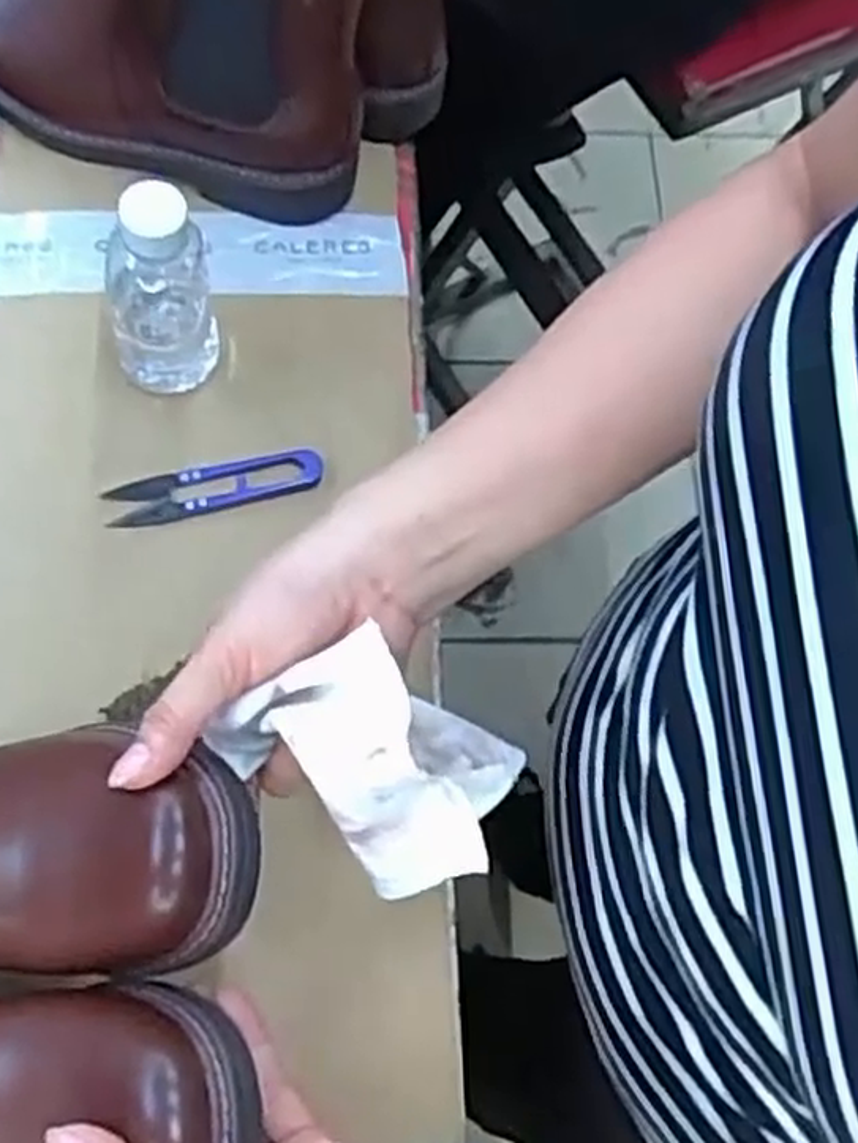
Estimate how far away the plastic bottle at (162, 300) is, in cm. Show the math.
Edges: (140, 179), (176, 394)
Physical size ≈ 11.2 cm
Size in the image = √((176 - 140)² + (394 - 179)²) = 218 px
Focal length ≈ 1090 px
Depth = focal length · physical size / size in the image = 1090 · 11.2 / 218 = 56.0 cm
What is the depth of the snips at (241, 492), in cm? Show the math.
Edges: (111, 520), (325, 471)
Physical size ≈ 12.0 cm
Size in the image = √((325 - 111)² + (520 - 471)²) = 220 px
Depth = focal length · physical size / size in the image = 1090 · 12.0 / 220 = 59.5 cm
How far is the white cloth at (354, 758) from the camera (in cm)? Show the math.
Edges: (264, 682), (485, 873)
Physical size ≈ 10.2 cm
Size in the image = √((485 - 264)² + (873 - 682)²) = 292 px
Depth = focal length · physical size / size in the image = 1090 · 10.2 / 292 = 38.1 cm
